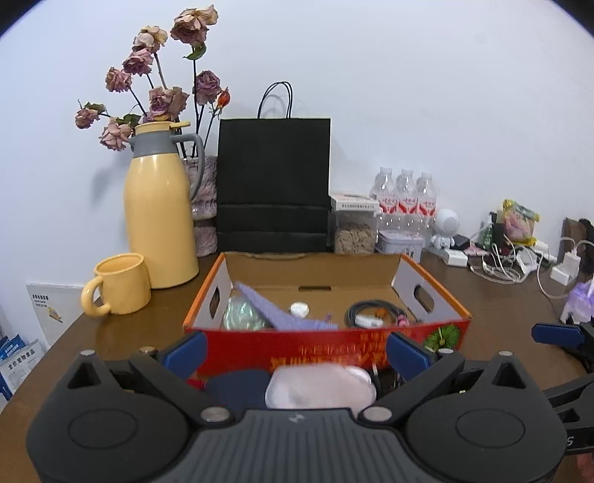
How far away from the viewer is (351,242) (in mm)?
636

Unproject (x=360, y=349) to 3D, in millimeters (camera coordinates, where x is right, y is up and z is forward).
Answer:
(66, -86, 280)

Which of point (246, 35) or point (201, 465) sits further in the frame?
point (246, 35)

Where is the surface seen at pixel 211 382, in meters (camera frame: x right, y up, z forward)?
(-0.083, -0.109, 0.240)

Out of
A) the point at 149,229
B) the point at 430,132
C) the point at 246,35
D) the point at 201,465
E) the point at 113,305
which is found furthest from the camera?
the point at 430,132

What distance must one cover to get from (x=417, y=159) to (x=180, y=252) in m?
0.647

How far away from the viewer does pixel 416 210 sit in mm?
684

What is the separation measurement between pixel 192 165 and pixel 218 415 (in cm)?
59.7

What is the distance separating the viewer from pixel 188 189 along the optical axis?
476 mm

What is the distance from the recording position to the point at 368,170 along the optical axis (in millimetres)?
690

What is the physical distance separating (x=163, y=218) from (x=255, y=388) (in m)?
0.357

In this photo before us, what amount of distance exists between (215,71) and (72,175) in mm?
564

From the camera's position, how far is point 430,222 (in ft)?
2.327

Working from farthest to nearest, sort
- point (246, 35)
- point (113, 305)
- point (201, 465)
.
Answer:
1. point (246, 35)
2. point (113, 305)
3. point (201, 465)

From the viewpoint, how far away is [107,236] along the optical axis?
71.2 cm

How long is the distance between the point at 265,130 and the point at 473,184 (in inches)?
25.09

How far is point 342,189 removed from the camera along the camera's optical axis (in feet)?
2.327

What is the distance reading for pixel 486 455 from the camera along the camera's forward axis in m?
0.038

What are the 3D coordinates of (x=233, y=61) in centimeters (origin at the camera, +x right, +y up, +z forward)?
(-17.0, 54.5, 56.1)

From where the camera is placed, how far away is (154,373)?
2.96 inches

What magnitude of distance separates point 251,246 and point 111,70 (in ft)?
1.814

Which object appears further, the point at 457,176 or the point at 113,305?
the point at 457,176
